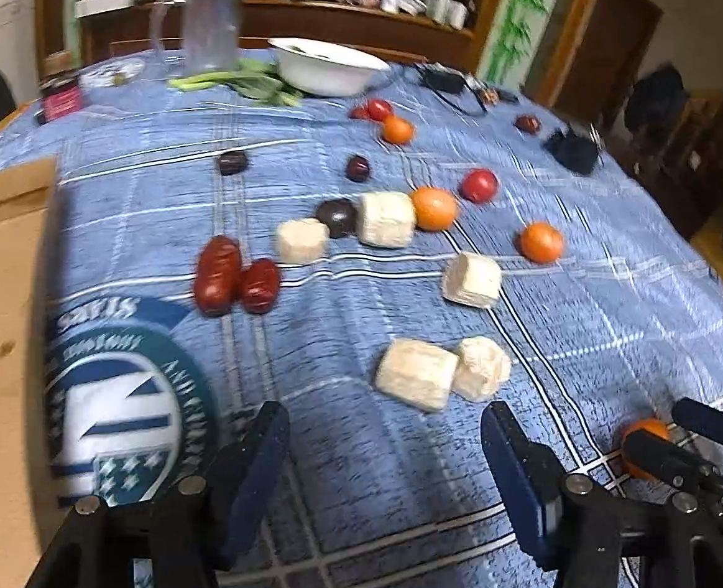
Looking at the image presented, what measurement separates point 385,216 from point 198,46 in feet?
1.280

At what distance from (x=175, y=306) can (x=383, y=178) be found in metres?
0.197

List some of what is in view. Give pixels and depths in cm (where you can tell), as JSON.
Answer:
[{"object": "glass jug", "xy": [207, 23]}, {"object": "white bowl", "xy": [329, 65], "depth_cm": 37.2}, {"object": "small red box", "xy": [59, 98]}]

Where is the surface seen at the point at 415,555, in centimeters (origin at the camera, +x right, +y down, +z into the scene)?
(1.9, 9.8, 11.8)

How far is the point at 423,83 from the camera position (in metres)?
0.558

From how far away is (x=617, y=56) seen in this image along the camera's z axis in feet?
10.257

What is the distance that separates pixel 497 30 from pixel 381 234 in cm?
112.6

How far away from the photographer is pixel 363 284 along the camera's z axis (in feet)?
0.711

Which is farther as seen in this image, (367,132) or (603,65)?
(603,65)

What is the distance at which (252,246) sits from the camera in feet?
0.735

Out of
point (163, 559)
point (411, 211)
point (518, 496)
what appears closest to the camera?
point (163, 559)

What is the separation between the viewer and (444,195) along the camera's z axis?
254 mm

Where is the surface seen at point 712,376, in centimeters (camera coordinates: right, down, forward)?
(29.3, 6.7, 21.3)

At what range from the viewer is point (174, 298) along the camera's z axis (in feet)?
0.613

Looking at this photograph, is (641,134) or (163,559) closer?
(163,559)

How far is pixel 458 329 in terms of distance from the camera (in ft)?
0.683

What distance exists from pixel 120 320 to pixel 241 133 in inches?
8.59

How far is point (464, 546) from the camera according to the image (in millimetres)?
125
